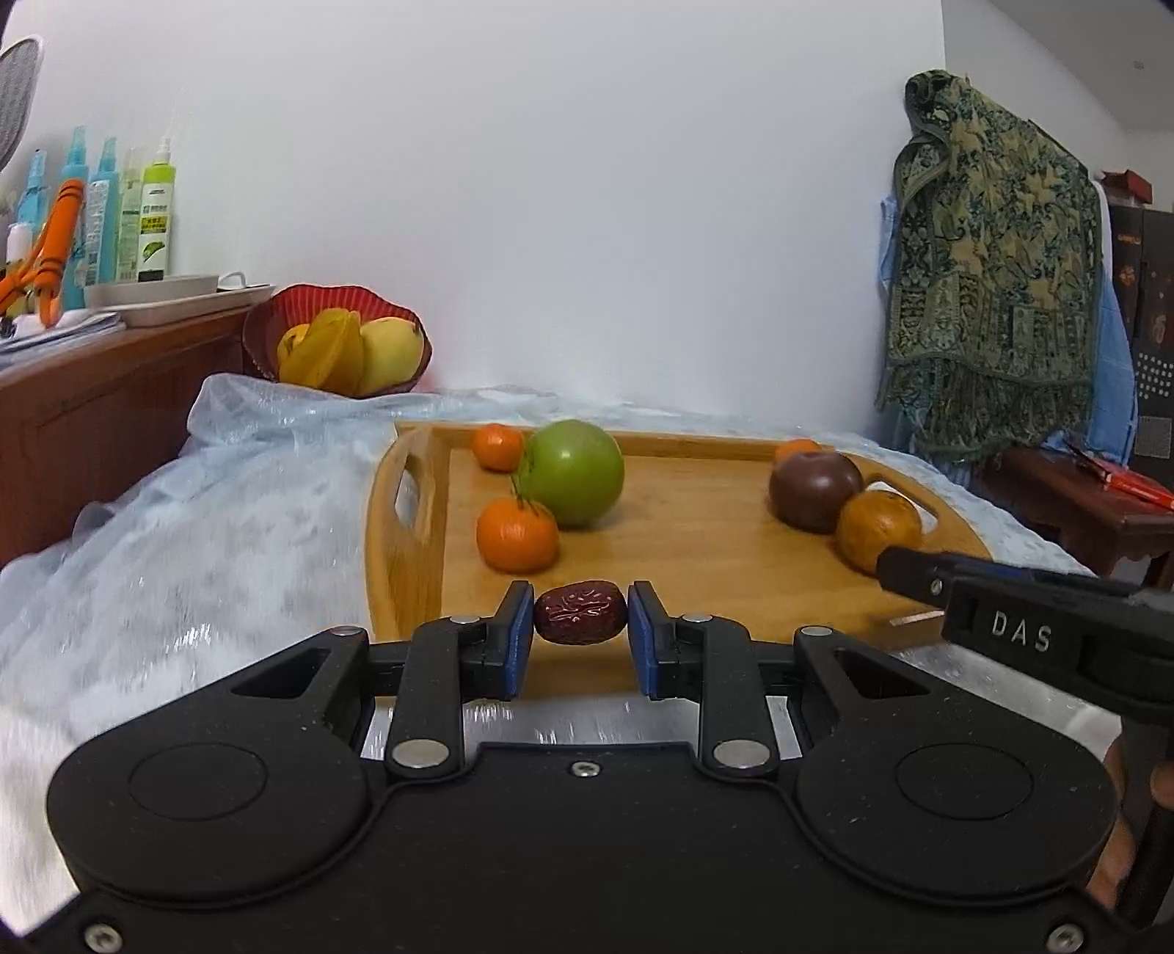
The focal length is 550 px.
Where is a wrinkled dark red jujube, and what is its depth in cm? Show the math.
Pixel: (580, 622)
Edges: (575, 582), (585, 646)
Size in pixels = sqrt((585 - 575)**2 + (646 - 582)**2) = 65 px
Physical size ~ 1.8 cm
Depth = focal length * physical size / size in pixels = 550 * 1.8 / 65 = 15.2 cm
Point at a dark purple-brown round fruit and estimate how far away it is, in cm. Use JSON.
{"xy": [815, 490], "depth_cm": 32.7}
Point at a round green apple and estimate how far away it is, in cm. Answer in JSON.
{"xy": [574, 472], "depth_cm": 29.0}
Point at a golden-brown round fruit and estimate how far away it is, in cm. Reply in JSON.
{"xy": [877, 522], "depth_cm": 28.0}
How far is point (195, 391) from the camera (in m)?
0.433
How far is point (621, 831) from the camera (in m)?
0.048
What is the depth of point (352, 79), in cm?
56.9
